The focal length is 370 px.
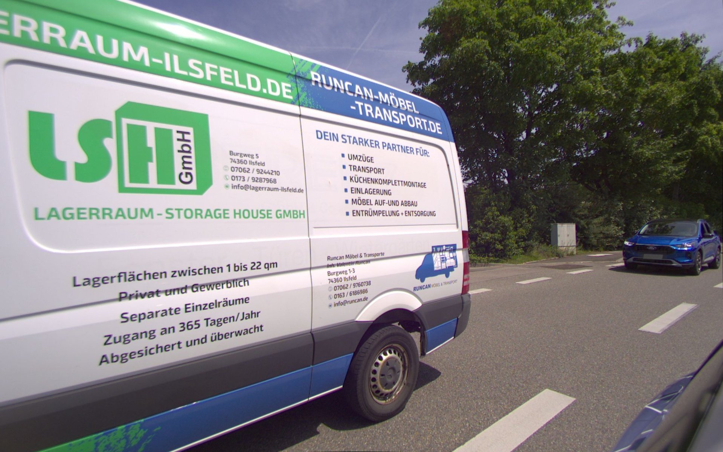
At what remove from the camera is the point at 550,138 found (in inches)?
704

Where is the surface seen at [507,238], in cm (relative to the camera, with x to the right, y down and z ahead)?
(596, 63, 1478)

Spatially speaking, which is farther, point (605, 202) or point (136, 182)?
point (605, 202)

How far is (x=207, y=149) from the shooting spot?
6.70ft

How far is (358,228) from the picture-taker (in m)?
2.68

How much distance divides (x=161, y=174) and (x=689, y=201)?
34301 millimetres

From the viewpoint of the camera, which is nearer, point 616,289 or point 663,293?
point 663,293

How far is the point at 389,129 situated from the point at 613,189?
21.7 m

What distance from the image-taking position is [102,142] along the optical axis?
1724 millimetres

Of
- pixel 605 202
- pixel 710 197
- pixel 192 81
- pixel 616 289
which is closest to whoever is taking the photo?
pixel 192 81

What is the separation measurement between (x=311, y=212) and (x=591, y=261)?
15.1m

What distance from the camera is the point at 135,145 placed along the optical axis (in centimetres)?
181

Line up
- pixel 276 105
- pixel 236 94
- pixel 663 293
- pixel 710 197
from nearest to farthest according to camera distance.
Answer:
1. pixel 236 94
2. pixel 276 105
3. pixel 663 293
4. pixel 710 197

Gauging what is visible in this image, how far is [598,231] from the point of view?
1799cm

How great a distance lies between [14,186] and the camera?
1502 mm

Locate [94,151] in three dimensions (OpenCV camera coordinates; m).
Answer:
(-1.19, -0.31, 1.70)

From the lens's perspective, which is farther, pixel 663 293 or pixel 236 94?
pixel 663 293

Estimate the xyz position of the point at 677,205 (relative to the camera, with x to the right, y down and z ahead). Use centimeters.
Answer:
(1975, -95, 2302)

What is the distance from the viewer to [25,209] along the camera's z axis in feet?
5.00

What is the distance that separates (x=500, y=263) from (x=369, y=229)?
41.8 feet

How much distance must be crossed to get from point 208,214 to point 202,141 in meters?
0.39

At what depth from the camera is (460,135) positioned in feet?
12.3

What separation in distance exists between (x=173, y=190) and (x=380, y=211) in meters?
1.44
